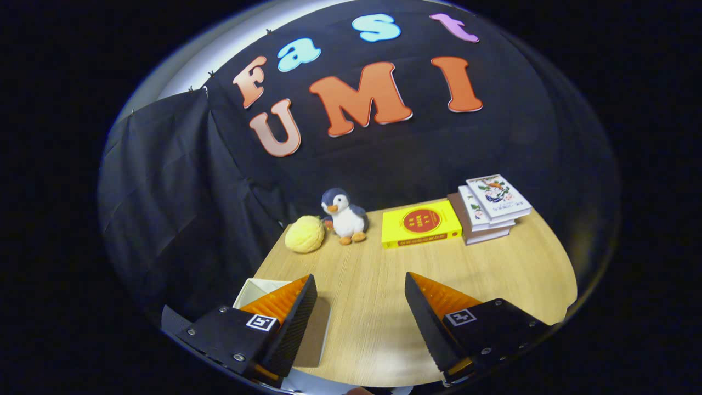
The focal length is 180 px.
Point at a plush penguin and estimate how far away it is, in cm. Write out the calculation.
Location: (344, 215)
Opposite edges: (332, 222), (360, 207)
Span in pixels = sqrt((360 - 332)^2 + (222 - 207)^2) = 32 px
Real span ≈ 12.3 cm
Depth = focal length * real span / span in pixels = 180 * 12.3 / 32 = 69.2 cm
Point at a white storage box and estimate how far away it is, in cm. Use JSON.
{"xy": [258, 288], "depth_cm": 40.0}
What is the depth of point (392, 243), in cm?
56.7
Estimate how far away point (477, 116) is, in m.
0.52
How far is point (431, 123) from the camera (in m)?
0.60
